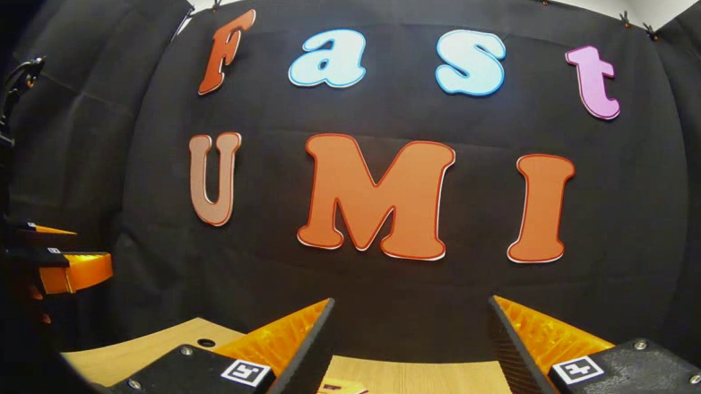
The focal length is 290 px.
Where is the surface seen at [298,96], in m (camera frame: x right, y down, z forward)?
(-0.146, -0.296, 0.711)

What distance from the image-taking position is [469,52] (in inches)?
24.54

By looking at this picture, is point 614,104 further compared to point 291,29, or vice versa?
point 291,29

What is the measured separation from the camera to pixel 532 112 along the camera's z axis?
22.76 inches

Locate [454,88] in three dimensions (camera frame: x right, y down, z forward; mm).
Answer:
(246, -303, 623)

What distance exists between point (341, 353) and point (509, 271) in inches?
20.50

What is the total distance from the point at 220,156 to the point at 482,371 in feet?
3.217

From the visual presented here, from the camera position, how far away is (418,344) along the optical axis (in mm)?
663

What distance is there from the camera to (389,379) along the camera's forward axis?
59.2 cm

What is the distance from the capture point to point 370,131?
659 mm

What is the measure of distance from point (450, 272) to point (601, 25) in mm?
1087

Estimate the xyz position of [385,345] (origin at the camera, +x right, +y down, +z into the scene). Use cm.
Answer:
(7.1, 45.6, 68.1)

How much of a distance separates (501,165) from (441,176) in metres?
0.148

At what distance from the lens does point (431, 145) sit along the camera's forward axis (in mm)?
621

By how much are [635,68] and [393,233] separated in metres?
1.008

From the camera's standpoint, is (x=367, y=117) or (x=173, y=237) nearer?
(x=367, y=117)

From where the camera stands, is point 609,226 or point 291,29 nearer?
point 609,226

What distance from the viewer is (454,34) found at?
2.091 ft

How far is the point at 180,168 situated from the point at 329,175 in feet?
1.665

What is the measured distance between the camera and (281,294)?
72.6 cm

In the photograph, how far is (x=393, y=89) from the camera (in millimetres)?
657
